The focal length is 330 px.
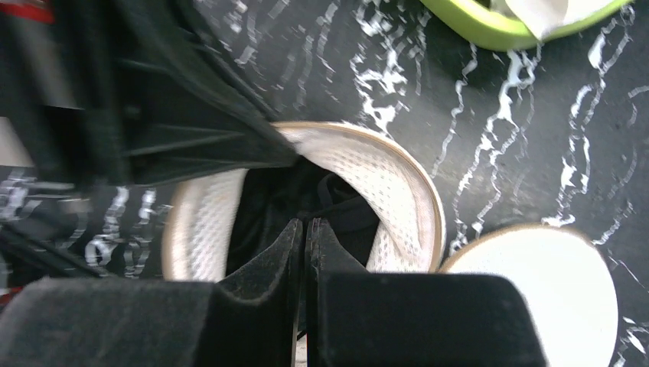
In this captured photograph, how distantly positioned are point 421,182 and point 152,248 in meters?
0.280

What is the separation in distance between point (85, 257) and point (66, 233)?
0.036m

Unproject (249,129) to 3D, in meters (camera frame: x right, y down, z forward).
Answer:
(-0.034, -0.026, 0.151)

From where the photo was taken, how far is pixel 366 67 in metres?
0.298

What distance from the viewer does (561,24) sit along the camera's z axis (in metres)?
0.175

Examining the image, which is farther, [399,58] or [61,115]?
[399,58]

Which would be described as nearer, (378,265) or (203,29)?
(203,29)

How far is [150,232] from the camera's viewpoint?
33.5cm

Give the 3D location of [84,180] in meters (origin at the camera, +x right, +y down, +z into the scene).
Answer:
(-0.092, -0.003, 0.126)

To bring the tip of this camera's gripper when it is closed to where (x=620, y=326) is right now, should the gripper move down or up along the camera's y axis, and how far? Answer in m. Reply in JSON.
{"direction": "down", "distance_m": 0.087}

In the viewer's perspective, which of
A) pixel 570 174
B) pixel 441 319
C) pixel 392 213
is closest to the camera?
pixel 441 319

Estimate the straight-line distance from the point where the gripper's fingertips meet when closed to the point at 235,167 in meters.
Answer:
0.048

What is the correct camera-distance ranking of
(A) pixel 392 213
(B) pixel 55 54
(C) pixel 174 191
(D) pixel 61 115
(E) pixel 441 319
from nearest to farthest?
1. (E) pixel 441 319
2. (B) pixel 55 54
3. (D) pixel 61 115
4. (A) pixel 392 213
5. (C) pixel 174 191

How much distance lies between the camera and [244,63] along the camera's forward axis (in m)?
0.324

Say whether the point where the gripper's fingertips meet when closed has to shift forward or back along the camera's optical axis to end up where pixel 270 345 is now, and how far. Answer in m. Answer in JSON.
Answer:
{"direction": "back", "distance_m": 0.090}

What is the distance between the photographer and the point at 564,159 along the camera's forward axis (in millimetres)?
260

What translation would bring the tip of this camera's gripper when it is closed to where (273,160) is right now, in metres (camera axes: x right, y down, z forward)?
(-0.018, -0.030, 0.021)

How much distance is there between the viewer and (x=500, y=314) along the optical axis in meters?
0.032

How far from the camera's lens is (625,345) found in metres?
0.244

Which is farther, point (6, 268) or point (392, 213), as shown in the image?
point (6, 268)

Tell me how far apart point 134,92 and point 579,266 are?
10.94 inches

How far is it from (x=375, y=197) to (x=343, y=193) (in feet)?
0.169

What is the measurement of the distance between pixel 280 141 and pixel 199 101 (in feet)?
0.141

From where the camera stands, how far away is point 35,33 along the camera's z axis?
0.270 ft

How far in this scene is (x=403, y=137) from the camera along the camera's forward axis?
0.944ft

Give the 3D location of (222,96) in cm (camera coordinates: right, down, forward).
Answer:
(-4.0, -3.5, 12.8)

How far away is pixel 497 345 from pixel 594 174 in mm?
298
